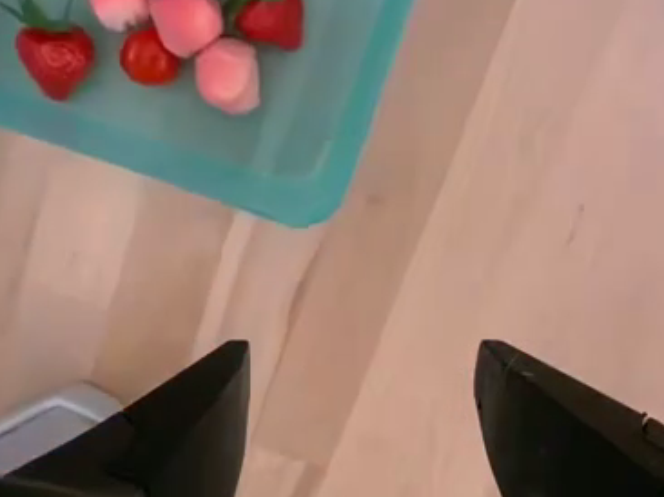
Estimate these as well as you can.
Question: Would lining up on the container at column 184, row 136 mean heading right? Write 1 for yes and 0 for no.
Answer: 0

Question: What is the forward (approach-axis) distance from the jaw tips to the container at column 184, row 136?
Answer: 18.9 centimeters forward.

